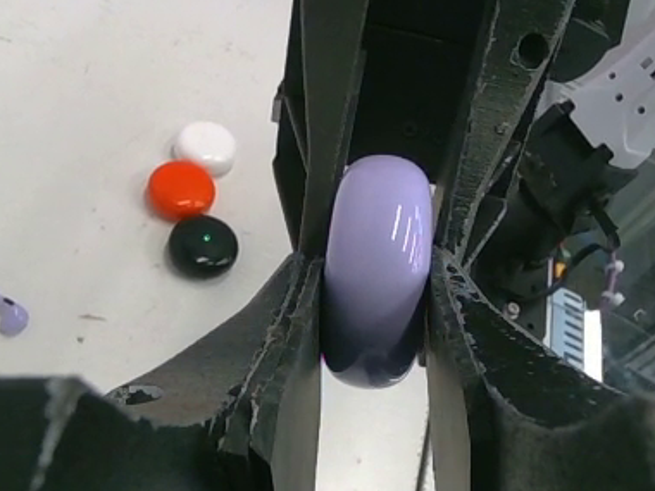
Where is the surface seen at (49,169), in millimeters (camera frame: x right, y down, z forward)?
(-200, -55, 496)

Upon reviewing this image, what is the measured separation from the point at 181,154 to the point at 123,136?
5.0 cm

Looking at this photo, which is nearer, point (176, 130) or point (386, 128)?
point (386, 128)

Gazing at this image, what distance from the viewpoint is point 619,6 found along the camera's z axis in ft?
0.979

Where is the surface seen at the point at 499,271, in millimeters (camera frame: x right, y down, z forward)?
(144, 21, 563)

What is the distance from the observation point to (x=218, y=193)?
53.1 centimetres

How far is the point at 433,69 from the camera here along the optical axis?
0.626 ft

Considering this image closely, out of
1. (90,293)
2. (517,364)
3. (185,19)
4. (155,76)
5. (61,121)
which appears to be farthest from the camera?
(185,19)

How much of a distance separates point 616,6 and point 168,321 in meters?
0.330

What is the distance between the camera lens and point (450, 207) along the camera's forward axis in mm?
159

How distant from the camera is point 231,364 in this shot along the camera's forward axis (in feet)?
0.286

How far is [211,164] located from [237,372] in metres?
0.458

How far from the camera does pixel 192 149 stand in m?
0.526

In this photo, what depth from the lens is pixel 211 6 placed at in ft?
2.177

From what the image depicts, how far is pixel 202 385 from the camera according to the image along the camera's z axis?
7.9cm

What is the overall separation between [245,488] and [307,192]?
0.336 ft

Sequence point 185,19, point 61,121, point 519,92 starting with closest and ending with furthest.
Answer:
point 519,92, point 61,121, point 185,19

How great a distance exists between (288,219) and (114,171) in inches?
13.83

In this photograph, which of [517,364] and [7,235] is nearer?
[517,364]

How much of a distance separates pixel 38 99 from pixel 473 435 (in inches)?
21.08

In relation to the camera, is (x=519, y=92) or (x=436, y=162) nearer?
(x=519, y=92)

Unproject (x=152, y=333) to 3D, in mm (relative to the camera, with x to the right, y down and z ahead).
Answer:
(-112, 56, 451)

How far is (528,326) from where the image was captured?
1.826 feet
